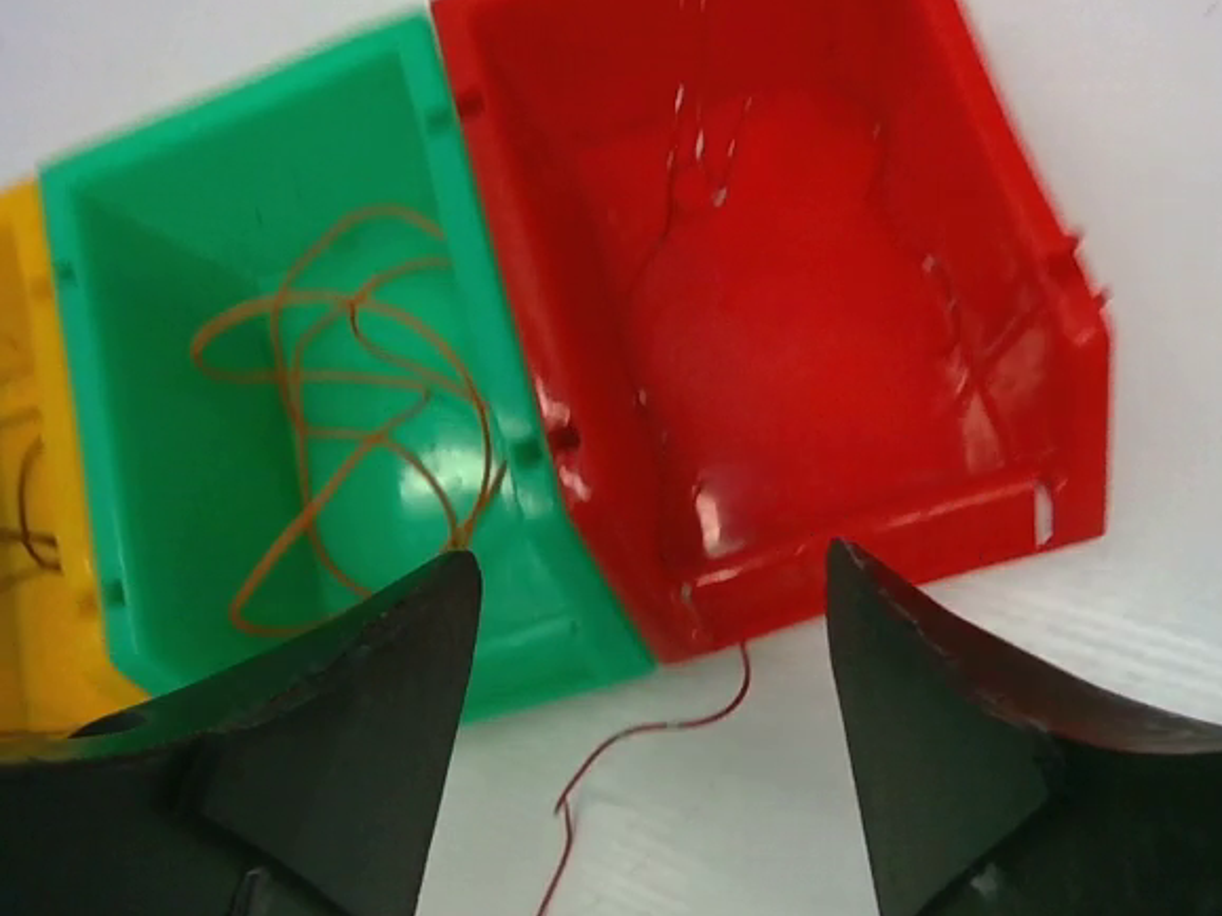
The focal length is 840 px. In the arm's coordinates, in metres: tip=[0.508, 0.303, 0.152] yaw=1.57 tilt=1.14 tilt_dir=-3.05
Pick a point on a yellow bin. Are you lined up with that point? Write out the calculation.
Yellow bin: at (58, 678)
Where the gripper would land, going straight down: (713, 597)
Error right in the image ~ -0.237 m
Error up in the image ~ -0.018 m
Image right, in the arm's axes = (cos(yaw), sin(yaw)) = (cos(1.57), sin(1.57)) = (0.001, 1.000)
Image up, in the arm's axes = (-sin(yaw), cos(yaw)) = (-1.000, 0.001)
Move = error right * image right + error up * image up = -0.237 * (0.001, 1.000) + (-0.018) * (-1.000, 0.001) = (0.018, -0.237) m
Target = tip + move = (0.508, 0.303) + (0.018, -0.237) = (0.526, 0.066) m
Length of the move = sqrt(0.018**2 + (-0.237)**2) = 0.238 m
Lined up (within 0.02 m)? 0.238 >= 0.02, so no
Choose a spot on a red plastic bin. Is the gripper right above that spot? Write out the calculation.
Red plastic bin: at (809, 313)
Where the gripper would land, going straight down: (713, 597)
Error right in the image ~ 0.027 m
Error up in the image ~ 0.087 m
Image right, in the arm's axes = (cos(yaw), sin(yaw)) = (cos(1.57), sin(1.57)) = (0.001, 1.000)
Image up, in the arm's axes = (-sin(yaw), cos(yaw)) = (-1.000, 0.001)
Move = error right * image right + error up * image up = 0.027 * (0.001, 1.000) + 0.087 * (-1.000, 0.001) = (-0.087, 0.027) m
Target = tip + move = (0.508, 0.303) + (-0.087, 0.027) = (0.421, 0.330) m
Length of the move = sqrt((-0.087)**2 + 0.027**2) = 0.091 m
Lined up (within 0.02 m)? 0.091 >= 0.02, so no
